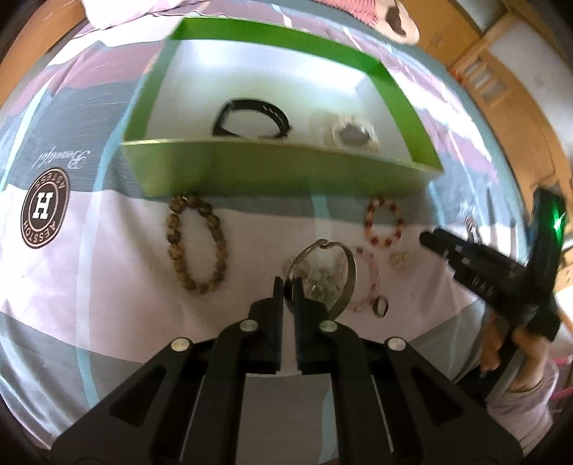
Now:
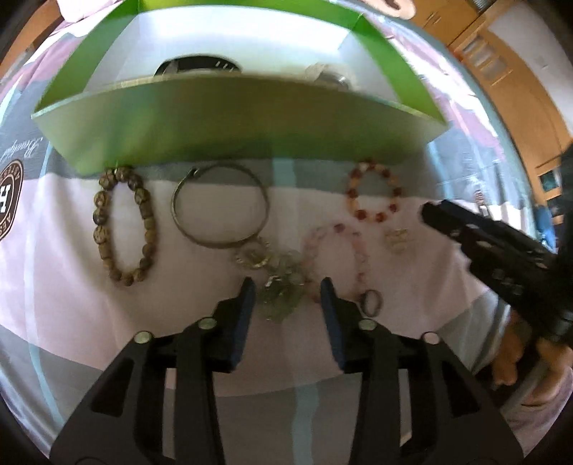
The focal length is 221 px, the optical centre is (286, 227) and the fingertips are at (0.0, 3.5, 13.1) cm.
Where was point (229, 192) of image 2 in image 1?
[281, 222]
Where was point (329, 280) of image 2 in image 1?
[352, 289]
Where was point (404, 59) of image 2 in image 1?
[413, 109]
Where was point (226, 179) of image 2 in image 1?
[278, 211]
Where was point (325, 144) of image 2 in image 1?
[348, 185]
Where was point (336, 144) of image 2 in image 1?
[356, 185]
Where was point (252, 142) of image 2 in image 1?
[296, 183]
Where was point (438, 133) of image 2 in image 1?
[436, 176]
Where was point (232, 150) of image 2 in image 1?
[281, 188]
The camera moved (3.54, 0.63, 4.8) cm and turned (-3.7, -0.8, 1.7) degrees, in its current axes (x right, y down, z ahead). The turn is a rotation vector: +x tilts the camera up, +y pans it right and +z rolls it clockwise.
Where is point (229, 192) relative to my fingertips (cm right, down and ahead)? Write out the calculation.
In image 1: (281, 222)
Lens distortion: small
Corrected for the turn = (281, 222) rotated by (3.7, 0.8, -1.7) degrees = (284, 208)
Shift in x = 284 − 229 = 55 px
Pixels from centre = 284 − 286 = -2 px
Depth = (focal length × move right − pixels from centre × move ahead) ÷ shift = (221 × 3.54 − (-2) × 4.8) ÷ 55 = (782.34 − (-9.6)) ÷ 55 = 791.94 ÷ 55 = 14.4 cm
Right of the camera = (x − centre x) × depth ÷ focal length = (229 − 286) × 14.4 ÷ 221 = -3.7 cm
Down from the camera = (y − centre y) × depth ÷ focal length = (192 − 227) × 14.4 ÷ 221 = -2.3 cm
From the fingertips = (right, down, depth) − fingertips = (-3.7, -2.3, 14.4) − (0.0, 3.5, 13.1) = (-3.7, -5.8, 1.3) cm
Between the fingers? no
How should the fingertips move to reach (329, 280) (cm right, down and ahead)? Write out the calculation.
In image 1: (352, 289)
Lens distortion: too large to triangulate
Depth by eye ≈ 11.6 cm
Right of the camera = (x − centre x) × depth ÷ focal length = (329 − 286) × 11.6 ÷ 221 = 2.3 cm
Down from the camera = (y − centre y) × depth ÷ focal length = (280 − 227) × 11.6 ÷ 221 = 2.8 cm
From the fingertips = (right, down, depth) − fingertips = (2.3, 2.8, 11.6) − (0.0, 3.5, 13.1) = (2.3, -0.7, -1.5) cm
Between the fingers? maybe
